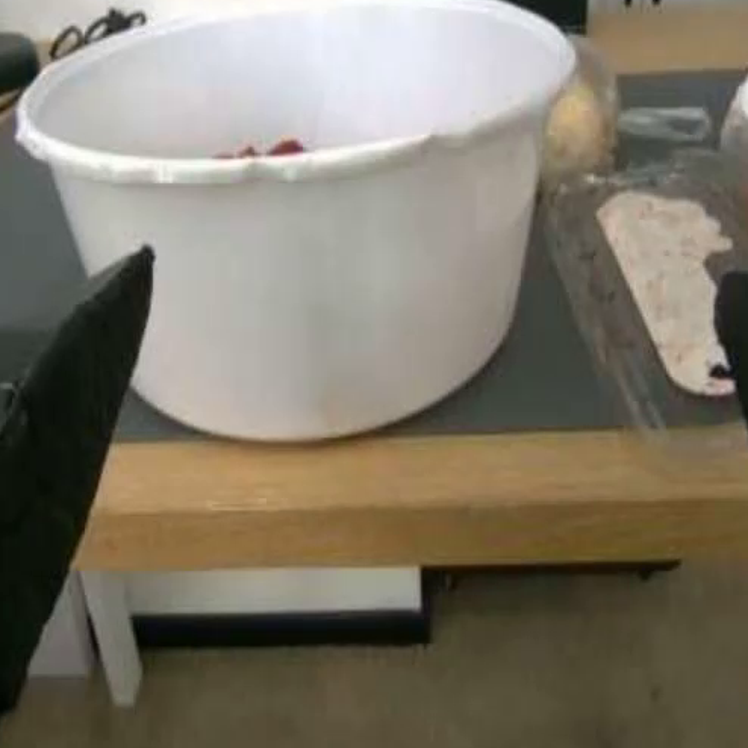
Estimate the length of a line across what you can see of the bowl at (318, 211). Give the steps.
Actual size ≈ 21.6 cm
Opposite edges: (276, 3), (362, 430)
Apparent size = √((362 - 276)² + (430 - 3)²) = 436 px
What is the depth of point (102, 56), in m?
0.361
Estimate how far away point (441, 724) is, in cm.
111.2
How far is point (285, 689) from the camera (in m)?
1.178
